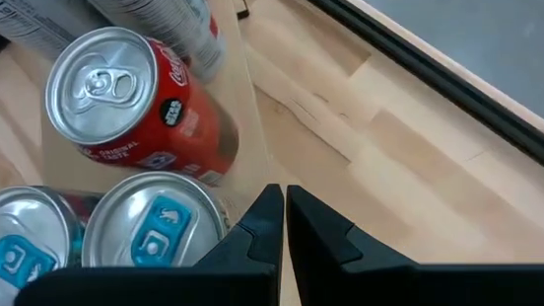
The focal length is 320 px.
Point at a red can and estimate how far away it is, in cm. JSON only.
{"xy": [139, 115], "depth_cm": 13.2}
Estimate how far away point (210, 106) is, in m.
0.18
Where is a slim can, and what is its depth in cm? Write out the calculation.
Position in the image: (157, 226)
Edges: (91, 219), (227, 219)
Size in the image = 227 - 91 = 136 px
True size ~ 4.9 cm
Distance = focal length * true size / size in the image = 320 * 4.9 / 136 = 11.5 cm
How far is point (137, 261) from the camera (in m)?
0.11
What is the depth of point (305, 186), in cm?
37.9
